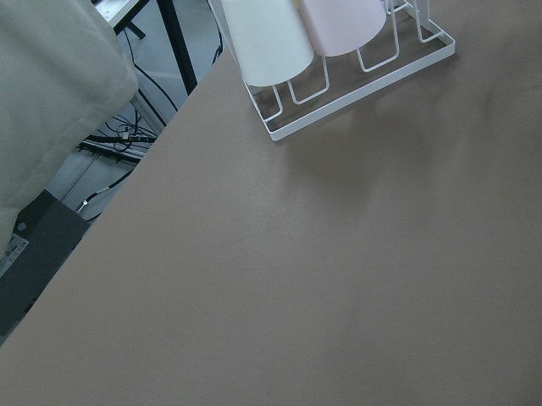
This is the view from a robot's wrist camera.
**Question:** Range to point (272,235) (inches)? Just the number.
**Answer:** 15.1

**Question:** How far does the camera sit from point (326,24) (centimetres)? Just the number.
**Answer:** 35.1

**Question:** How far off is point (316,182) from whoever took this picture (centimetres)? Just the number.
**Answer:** 40.0

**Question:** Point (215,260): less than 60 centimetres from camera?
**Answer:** yep

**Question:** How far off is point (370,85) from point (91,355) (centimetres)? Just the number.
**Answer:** 39.8

